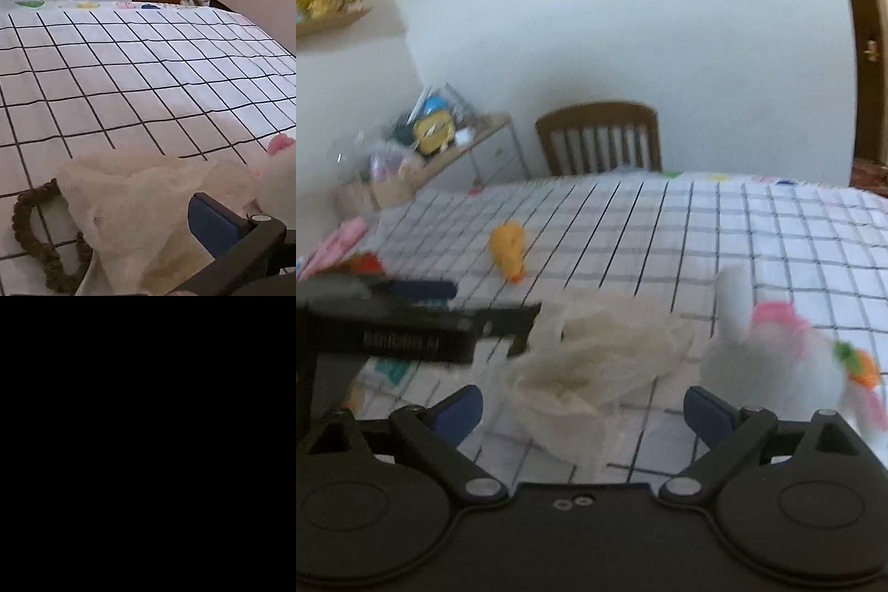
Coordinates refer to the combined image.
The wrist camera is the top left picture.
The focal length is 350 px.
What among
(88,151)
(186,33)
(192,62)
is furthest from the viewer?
(186,33)

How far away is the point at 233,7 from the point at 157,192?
247.3 cm

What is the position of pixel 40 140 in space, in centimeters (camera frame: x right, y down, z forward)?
(-8.7, -0.6, 28.0)

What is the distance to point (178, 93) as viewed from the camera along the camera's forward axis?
0.38m

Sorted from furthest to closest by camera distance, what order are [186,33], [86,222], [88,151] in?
[186,33]
[88,151]
[86,222]

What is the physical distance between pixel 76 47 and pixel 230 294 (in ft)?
1.21

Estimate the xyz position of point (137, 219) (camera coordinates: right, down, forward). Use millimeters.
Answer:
(-5, 41, 204)

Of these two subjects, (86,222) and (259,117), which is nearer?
(86,222)

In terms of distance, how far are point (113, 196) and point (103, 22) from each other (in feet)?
1.05

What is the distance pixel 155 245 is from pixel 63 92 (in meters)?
0.19

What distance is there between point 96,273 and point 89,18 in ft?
1.19

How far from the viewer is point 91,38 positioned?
41.7 centimetres

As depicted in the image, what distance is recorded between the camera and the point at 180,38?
1.577ft

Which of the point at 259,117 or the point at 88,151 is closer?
the point at 88,151

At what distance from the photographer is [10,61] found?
1.125 ft

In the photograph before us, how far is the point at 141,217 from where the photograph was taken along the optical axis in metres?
0.20

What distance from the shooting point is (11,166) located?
25.3 centimetres

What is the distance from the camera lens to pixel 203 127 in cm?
35.1

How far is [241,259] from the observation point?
0.08m

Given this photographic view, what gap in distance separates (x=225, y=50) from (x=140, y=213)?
356 mm

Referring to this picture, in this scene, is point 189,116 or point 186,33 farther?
point 186,33

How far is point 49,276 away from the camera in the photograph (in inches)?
7.61

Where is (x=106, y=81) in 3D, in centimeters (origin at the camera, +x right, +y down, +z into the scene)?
(-4.2, -6.9, 36.2)
